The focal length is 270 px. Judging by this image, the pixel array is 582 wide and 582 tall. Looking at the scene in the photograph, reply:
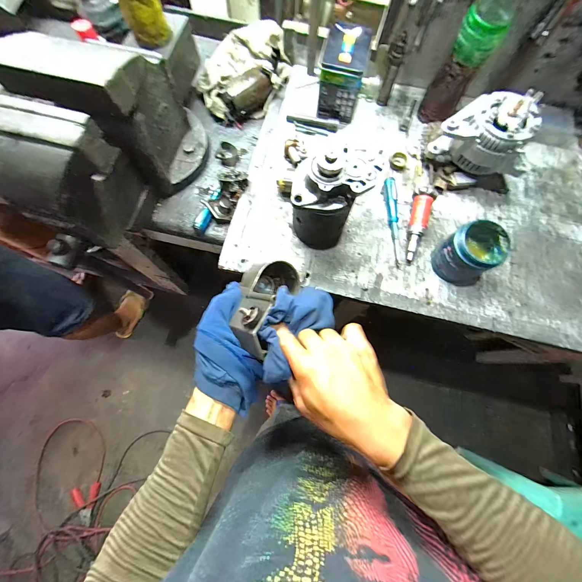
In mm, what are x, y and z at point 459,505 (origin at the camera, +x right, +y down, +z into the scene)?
(134, 171, 213)

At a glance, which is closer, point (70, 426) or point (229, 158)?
point (229, 158)

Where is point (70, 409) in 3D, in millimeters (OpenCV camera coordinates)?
(-1132, 608, 1369)

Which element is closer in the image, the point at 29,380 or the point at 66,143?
the point at 66,143

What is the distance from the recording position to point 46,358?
1412 mm

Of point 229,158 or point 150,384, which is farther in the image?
point 150,384

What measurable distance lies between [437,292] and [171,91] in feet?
2.222

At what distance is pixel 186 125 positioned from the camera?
62.1 centimetres

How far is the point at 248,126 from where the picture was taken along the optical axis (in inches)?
27.23

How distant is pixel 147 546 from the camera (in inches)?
10.50

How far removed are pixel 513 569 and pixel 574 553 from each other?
1.79 inches

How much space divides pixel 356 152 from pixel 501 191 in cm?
34.7

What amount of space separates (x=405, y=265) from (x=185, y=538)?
0.546 m

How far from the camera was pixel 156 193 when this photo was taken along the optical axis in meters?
0.594

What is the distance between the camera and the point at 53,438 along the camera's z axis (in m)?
1.273

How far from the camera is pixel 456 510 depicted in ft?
0.702

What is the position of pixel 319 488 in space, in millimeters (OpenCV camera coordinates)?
(32, 220, 298)

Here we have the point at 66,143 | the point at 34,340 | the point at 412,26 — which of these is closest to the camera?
the point at 66,143

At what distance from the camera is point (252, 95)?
2.118 ft

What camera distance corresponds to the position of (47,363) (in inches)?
55.63

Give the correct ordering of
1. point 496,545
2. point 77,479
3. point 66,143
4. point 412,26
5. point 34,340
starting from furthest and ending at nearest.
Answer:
point 34,340 → point 77,479 → point 412,26 → point 66,143 → point 496,545

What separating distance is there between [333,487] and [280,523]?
0.253 ft

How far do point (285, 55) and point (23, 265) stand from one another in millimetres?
946
